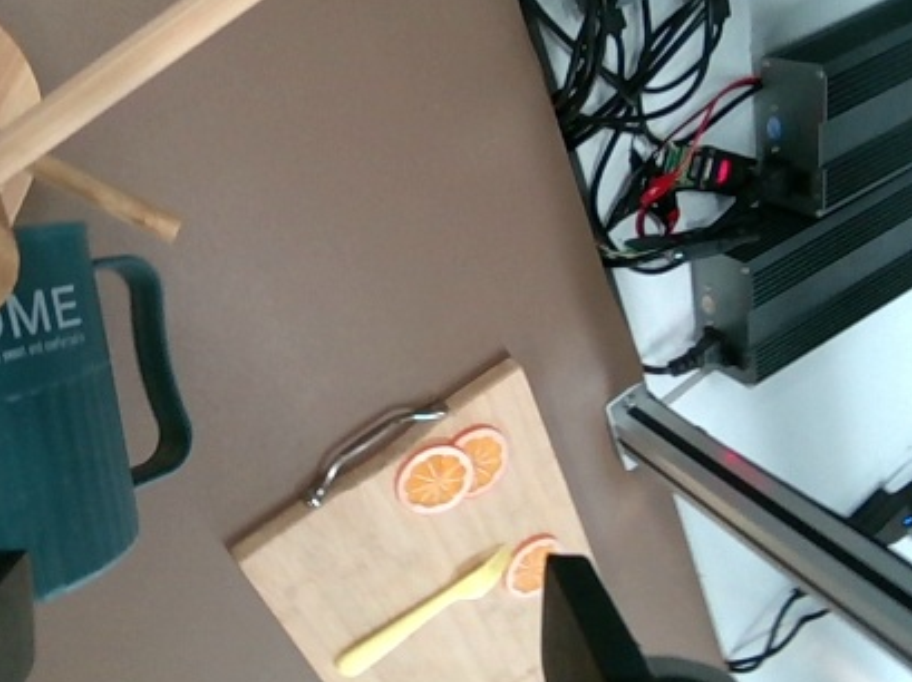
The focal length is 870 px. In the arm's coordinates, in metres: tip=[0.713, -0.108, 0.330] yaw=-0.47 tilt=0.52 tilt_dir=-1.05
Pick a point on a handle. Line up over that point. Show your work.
Handle: at (143, 284)
Going straight down, the gripper lands at: (39, 194)
Offset right in the image ≈ 0.016 m
Offset up in the image ≈ 0.002 m
Image right, in the arm's axes = (cos(yaw), sin(yaw)) = (cos(-0.47), sin(-0.47)) = (0.892, -0.453)
Image up, in the arm's axes = (-sin(yaw), cos(yaw)) = (0.453, 0.892)
Move = offset right · image right + offset up · image up = 0.016 · (0.892, -0.453) + 0.002 · (0.453, 0.892) = (0.015, -0.005) m
Goal = tip + move = (0.713, -0.108) + (0.015, -0.005) = (0.728, -0.113) m
Distance to move = √(0.015² + (-0.005)²) = 0.016 m
Lined up before the move (within 0.02 m)? 0.016 < 0.02, so yes
